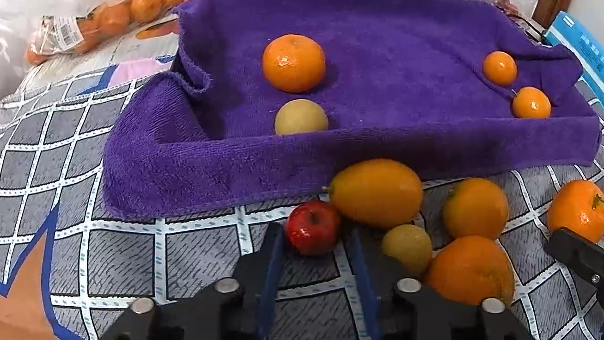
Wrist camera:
If you stood facing the lens, would the small red fruit seen at x=314, y=226 be on your right compared to the small yellow-green fruit seen at x=407, y=247? Answer: yes
Scanning the image left to right, which of the small yellow-green fruit seen at x=407, y=247 or the yellow fruit seen at x=301, y=116 would the arm reach last? Answer: the small yellow-green fruit
If you crop this photo a little at a time from the bottom edge, which of the yellow fruit seen at x=301, y=116 or the small red fruit seen at x=314, y=226 gets cut off first? Answer: the small red fruit
